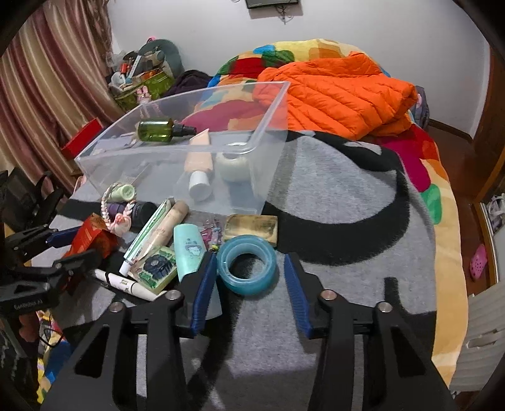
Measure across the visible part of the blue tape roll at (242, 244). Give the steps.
True size: about 4.1 cm
Edge pixels: (246, 234), (246, 295)
Apparent size = 295 - 234 = 61 px
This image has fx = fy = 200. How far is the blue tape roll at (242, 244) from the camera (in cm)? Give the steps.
Distance = focal length * true size / apparent size = 200 * 4.1 / 61 = 13.4 cm
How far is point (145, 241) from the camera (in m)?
0.149
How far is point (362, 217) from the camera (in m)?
0.145
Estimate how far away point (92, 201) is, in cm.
23.3
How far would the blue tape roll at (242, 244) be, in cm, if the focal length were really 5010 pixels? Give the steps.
Distance = focal length * true size / apparent size = 5010 * 4.1 / 61 = 336.7 cm
